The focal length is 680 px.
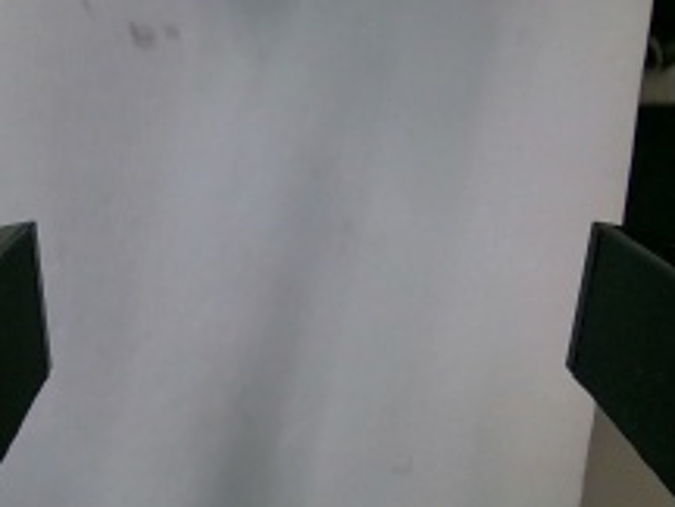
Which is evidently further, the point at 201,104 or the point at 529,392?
the point at 529,392

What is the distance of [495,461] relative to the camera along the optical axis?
23.6 cm

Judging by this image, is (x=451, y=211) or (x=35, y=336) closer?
(x=35, y=336)

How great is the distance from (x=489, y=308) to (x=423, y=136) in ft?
0.20

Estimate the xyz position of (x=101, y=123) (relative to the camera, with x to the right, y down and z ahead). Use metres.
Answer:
(-0.077, -0.042, 0.212)

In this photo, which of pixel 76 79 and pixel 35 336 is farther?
pixel 76 79

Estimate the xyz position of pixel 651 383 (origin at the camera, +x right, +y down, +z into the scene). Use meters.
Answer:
(0.039, 0.016, 0.091)

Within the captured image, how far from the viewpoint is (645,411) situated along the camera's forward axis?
0.09 metres

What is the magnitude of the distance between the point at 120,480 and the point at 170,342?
0.05 m

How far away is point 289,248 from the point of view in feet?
0.73

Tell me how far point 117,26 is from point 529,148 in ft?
0.46

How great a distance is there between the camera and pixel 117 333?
218 millimetres

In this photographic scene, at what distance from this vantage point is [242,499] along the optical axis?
0.746 ft

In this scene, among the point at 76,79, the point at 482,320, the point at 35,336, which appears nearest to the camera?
the point at 35,336

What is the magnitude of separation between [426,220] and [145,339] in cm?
10.0

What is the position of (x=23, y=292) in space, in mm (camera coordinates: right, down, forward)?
(-44, 6, 91)

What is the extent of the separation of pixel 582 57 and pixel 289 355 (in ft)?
0.44

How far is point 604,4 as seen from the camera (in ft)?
0.75

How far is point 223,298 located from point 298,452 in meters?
0.06

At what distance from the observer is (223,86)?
0.709ft

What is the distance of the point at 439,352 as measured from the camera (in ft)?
0.76

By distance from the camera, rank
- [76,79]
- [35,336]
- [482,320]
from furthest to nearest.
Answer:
1. [482,320]
2. [76,79]
3. [35,336]

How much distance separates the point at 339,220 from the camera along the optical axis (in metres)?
0.22
